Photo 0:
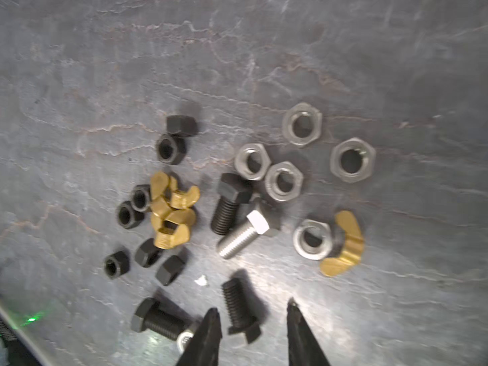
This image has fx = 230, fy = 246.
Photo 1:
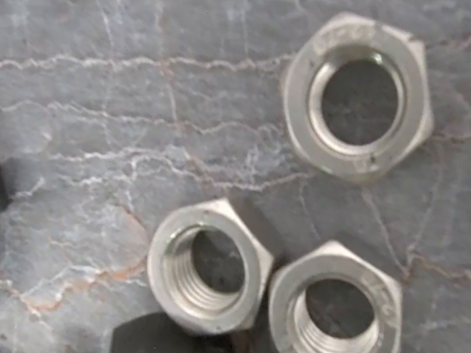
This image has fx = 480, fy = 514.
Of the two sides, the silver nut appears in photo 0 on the right.
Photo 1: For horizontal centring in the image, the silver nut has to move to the left.
